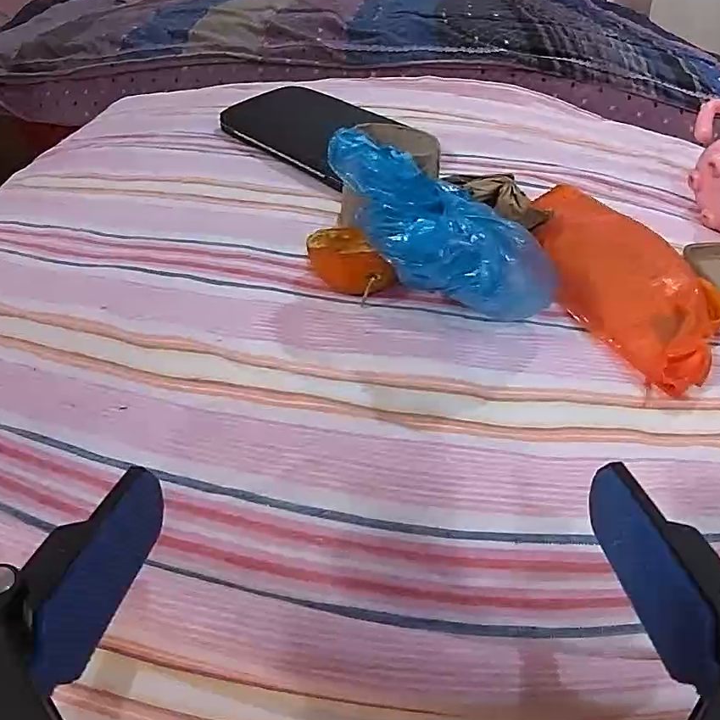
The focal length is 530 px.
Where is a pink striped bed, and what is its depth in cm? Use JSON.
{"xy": [203, 398], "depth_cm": 18.0}
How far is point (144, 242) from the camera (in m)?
0.251
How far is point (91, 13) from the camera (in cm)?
105.1
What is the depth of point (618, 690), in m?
0.104
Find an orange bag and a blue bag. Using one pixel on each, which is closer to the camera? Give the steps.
Orange bag: pixel (618, 284), depth ≈ 21.5 cm
Blue bag: pixel (441, 236), depth ≈ 18.6 cm
Depths: 18.6 < 21.5
Answer: blue bag
